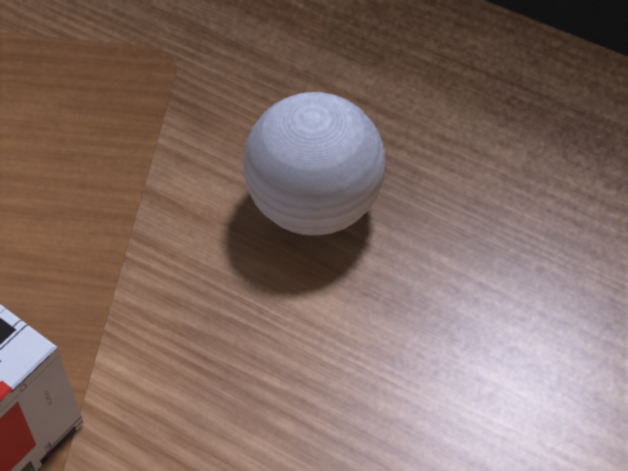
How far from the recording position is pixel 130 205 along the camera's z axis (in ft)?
1.810

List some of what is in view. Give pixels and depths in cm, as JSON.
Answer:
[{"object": "ball", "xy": [314, 163], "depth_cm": 49.8}]

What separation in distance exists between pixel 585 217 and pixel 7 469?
0.250 m

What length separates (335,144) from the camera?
0.500 m

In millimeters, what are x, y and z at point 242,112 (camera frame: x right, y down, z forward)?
(-31, -54, 581)

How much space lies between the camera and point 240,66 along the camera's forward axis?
597 mm

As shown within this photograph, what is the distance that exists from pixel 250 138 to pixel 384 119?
0.082 m

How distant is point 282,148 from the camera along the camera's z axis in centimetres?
50.1

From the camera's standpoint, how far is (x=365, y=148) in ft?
1.662

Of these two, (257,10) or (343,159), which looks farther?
(257,10)

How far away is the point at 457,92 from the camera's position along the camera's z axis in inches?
23.02

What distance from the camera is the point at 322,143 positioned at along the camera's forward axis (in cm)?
49.9

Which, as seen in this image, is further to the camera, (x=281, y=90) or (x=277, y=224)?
(x=281, y=90)

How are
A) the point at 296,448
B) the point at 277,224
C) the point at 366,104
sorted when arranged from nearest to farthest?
the point at 296,448 < the point at 277,224 < the point at 366,104

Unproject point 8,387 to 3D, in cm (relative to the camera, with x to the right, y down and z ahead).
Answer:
(-10.1, 5.0, 43.8)

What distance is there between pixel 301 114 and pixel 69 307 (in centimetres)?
12.0

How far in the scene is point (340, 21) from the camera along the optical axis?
61.2 centimetres

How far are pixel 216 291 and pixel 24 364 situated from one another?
0.104 meters
